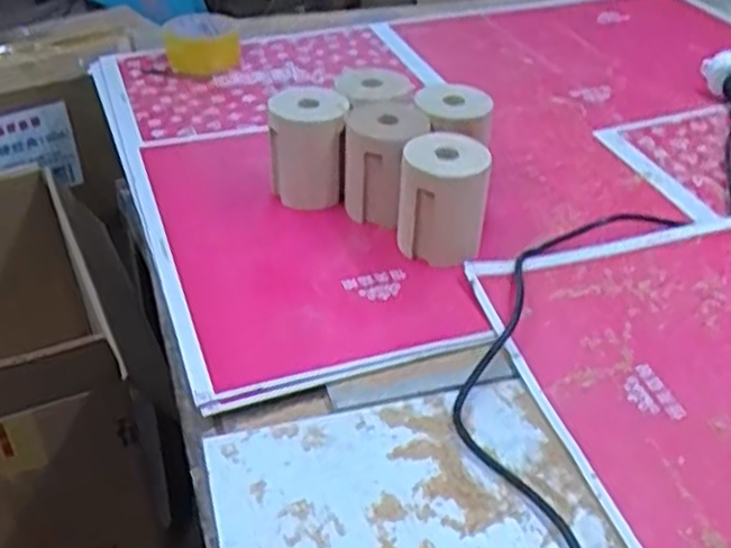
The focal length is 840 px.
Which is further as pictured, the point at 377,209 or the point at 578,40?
the point at 578,40

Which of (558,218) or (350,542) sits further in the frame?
(558,218)

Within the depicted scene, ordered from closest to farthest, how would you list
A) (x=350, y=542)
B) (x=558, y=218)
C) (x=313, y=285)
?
(x=350, y=542), (x=313, y=285), (x=558, y=218)

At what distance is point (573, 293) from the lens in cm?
74.7

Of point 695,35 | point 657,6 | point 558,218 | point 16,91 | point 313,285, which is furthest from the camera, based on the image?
point 16,91

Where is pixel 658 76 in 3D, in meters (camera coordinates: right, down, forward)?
(0.391, -0.263, 1.103)

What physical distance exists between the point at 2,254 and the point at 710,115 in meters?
1.000

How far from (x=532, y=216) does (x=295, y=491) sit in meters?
0.397

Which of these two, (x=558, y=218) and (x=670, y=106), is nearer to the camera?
(x=558, y=218)

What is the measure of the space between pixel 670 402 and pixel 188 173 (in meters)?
0.564

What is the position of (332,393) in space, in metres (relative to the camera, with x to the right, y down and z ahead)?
(-0.025, 0.094, 0.657)

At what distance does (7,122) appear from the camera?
4.578ft

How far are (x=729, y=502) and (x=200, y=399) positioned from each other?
393 millimetres

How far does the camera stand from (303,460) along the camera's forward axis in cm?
60.5

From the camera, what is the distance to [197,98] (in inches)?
41.57

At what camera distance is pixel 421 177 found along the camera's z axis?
2.411 ft

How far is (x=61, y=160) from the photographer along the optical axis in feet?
4.918

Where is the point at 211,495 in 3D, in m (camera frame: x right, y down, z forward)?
(-0.107, 0.155, 0.589)

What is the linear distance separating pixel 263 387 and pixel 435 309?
0.547 feet

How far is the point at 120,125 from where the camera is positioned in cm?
91.8

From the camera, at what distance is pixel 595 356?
2.247 ft

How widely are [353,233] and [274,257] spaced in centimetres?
8.3

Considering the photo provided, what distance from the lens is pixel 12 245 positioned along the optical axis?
48.47 inches
